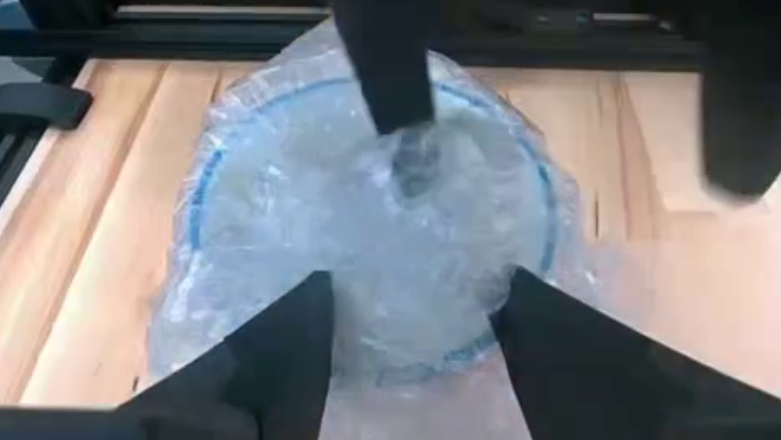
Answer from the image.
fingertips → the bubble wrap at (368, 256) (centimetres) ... 1.2
